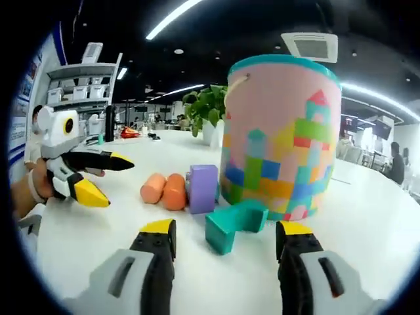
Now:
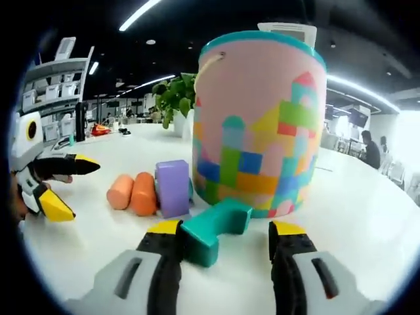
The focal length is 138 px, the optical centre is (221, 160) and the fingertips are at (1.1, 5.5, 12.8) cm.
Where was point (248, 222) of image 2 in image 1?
[264, 222]
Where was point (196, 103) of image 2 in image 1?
[226, 116]
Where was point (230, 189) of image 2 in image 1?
[251, 192]
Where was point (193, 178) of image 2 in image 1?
[220, 181]
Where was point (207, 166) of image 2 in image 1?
[234, 171]
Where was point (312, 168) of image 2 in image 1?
[327, 178]
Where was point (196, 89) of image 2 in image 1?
[226, 104]
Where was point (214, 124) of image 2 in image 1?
[241, 135]
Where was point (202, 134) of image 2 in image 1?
[230, 143]
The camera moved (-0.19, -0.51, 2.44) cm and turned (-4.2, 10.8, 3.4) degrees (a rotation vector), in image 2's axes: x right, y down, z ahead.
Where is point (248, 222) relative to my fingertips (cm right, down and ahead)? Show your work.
Match in image 1: (264, 222)
Lens distortion: too large to triangulate
Estimated depth: about 12.0 cm
Right of the camera: about 2.6 cm
Down from the camera: about 5.8 cm
From the fingertips = (right, down, depth) - fingertips = (2.6, 5.8, 12.0) - (1.1, 5.5, 12.8) = (1.5, 0.3, -0.8) cm
Between the fingers? yes
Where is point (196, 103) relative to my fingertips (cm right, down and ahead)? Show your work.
Match in image 1: (226, 116)
Lens distortion: small
With the camera's turn undone = (226, 116) rotated by (4.2, -10.8, -3.4) degrees = (197, 104)
Shift in x = 197 - 196 = 1 px, too small to triangulate
Estimated depth: about 16.3 cm
Right of the camera: about -3.2 cm
Down from the camera: about -7.3 cm
From the fingertips = (right, down, depth) - fingertips = (-3.2, -7.3, 16.3) - (1.1, 5.5, 12.8) = (-4.3, -12.8, 3.5) cm
Between the fingers? no
